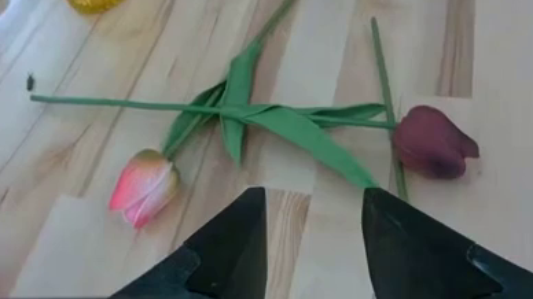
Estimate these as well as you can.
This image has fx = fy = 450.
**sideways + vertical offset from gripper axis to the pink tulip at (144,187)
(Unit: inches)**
Left 3.4 in / down 2.6 in

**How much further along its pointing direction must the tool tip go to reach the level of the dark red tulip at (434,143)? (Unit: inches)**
5.1 in

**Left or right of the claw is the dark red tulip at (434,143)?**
Right

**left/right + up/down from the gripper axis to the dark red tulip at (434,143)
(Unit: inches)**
Right 3.0 in / down 1.3 in

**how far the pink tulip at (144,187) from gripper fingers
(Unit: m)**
0.178 m

